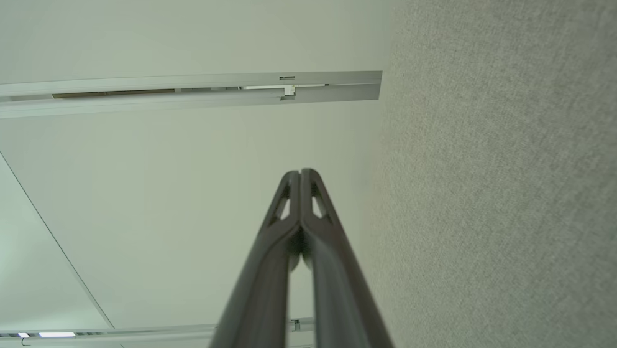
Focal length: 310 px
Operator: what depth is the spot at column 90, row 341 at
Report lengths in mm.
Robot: around 1349 millimeters
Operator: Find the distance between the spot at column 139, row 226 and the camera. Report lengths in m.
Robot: around 0.941 meters
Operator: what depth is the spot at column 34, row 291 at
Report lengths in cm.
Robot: around 112.0 centimeters
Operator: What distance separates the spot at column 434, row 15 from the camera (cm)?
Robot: around 24.7 centimeters
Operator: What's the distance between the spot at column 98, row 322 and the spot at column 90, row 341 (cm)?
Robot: around 17.5 centimeters
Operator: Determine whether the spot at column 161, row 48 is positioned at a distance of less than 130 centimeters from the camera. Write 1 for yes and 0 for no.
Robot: 1
